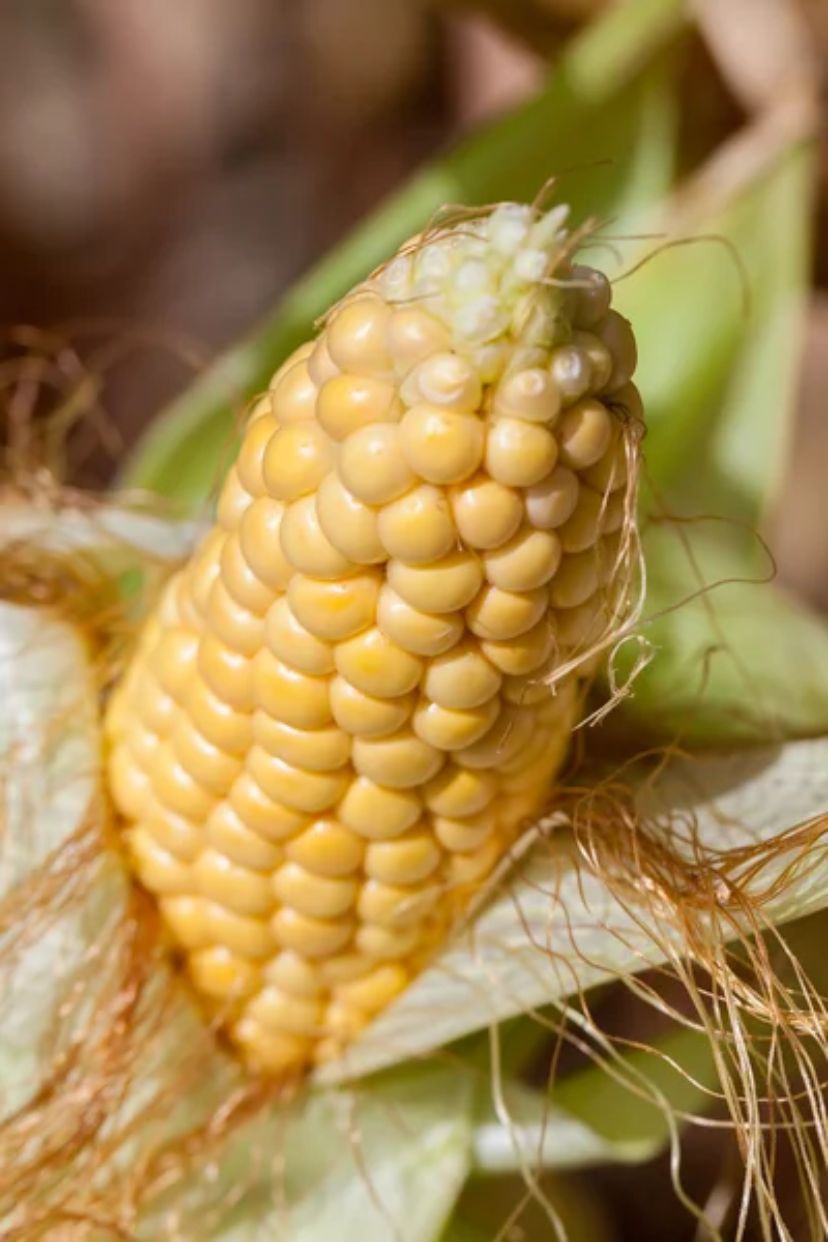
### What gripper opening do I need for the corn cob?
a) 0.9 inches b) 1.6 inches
b

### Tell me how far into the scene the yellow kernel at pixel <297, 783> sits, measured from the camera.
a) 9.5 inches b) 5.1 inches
a

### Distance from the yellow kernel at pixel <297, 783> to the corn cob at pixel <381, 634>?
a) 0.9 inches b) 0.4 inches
a

